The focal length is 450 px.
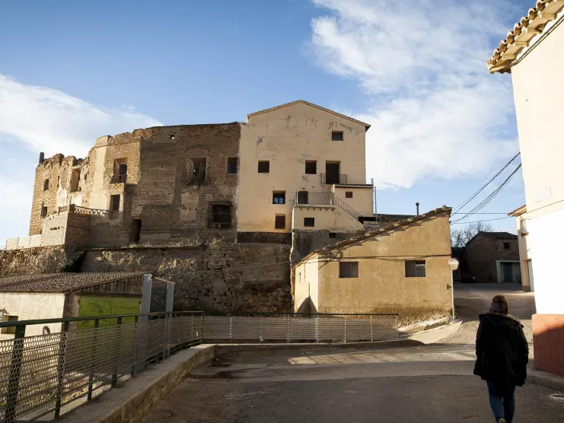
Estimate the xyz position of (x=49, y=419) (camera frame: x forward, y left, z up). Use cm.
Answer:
(416, 210, -188)

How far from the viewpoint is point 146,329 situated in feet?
24.5

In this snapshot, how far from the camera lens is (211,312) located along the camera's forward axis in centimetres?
1476

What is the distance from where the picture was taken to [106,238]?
118 ft

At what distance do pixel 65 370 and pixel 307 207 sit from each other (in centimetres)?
2605

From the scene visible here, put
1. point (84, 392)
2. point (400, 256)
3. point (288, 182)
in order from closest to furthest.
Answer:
point (84, 392) → point (400, 256) → point (288, 182)

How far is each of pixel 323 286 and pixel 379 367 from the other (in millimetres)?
9758

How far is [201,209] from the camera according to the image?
115 ft

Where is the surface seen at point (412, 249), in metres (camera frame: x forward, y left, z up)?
(19.00, -5.53, -1.60)

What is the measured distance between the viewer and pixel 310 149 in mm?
34286

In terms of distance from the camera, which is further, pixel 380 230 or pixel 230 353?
pixel 380 230

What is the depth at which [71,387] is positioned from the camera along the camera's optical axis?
14.9 ft

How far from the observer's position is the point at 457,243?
56.6 metres

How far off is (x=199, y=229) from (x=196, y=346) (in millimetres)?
22928

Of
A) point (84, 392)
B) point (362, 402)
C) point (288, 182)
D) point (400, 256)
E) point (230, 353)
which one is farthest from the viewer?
point (288, 182)

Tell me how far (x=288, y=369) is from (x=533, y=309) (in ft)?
44.6

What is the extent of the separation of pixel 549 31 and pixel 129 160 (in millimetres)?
34593

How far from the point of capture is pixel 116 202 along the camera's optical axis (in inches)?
1462

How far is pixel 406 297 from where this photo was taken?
61.0 ft

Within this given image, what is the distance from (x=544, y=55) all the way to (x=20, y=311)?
19573 millimetres

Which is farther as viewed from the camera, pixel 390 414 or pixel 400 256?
pixel 400 256

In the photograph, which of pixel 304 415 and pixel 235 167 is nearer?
pixel 304 415

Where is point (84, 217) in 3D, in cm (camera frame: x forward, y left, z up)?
(3597, 1547, -51)
